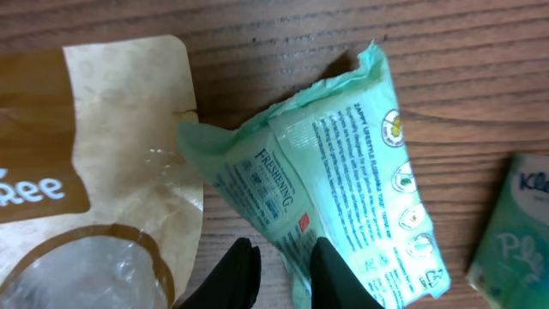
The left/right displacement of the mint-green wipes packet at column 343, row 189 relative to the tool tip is 3cm right.
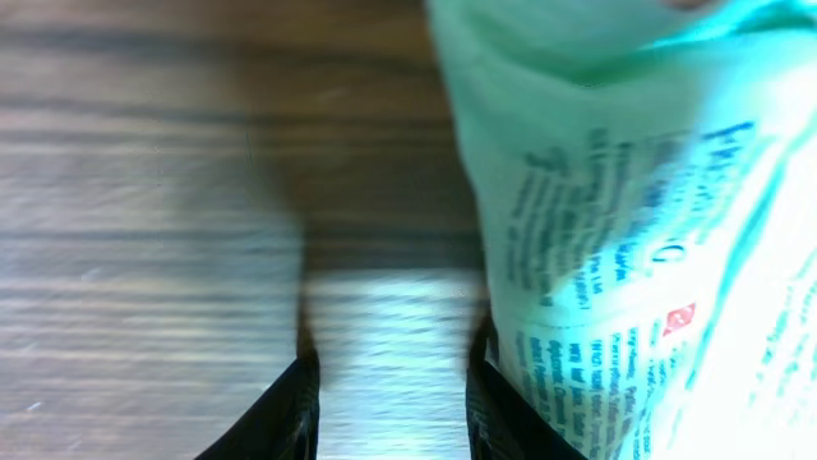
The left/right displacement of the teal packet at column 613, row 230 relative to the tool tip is 4cm right.
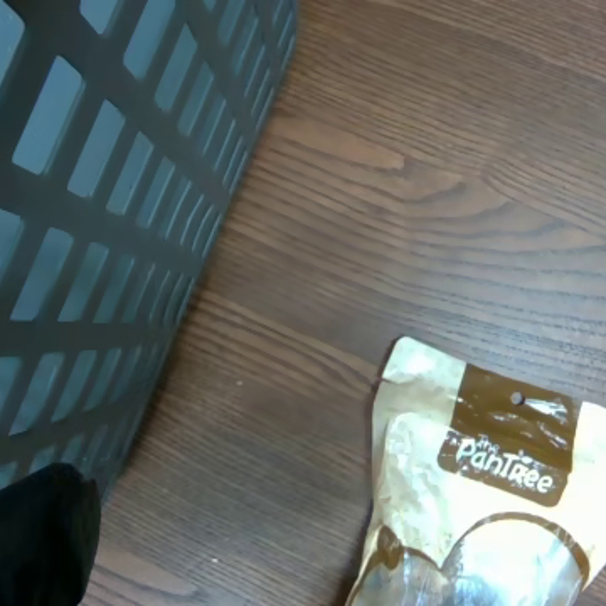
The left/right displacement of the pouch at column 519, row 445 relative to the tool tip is 9cm right.
